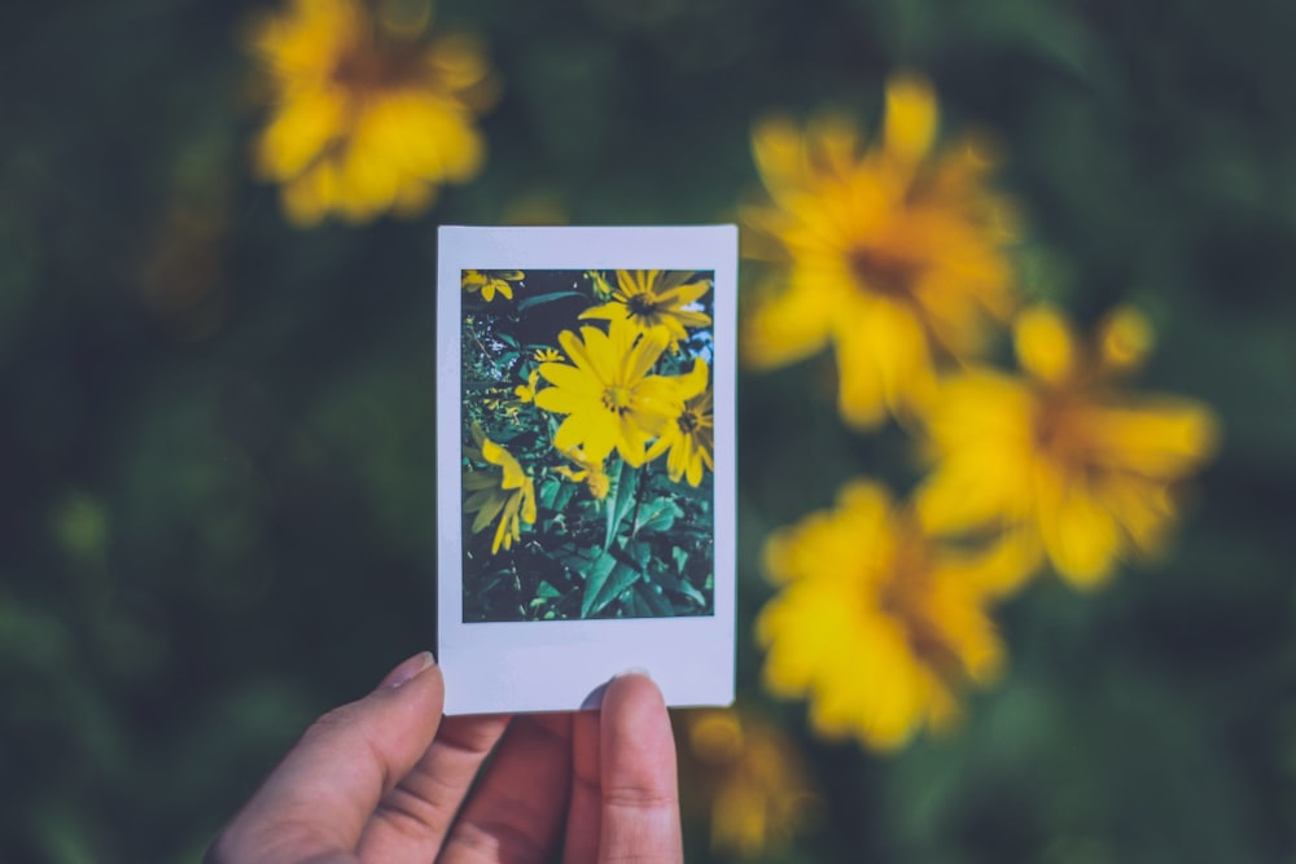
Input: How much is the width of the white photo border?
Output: ~59 mm.
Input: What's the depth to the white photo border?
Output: ~327 mm.
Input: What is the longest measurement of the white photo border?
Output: ~95 mm.
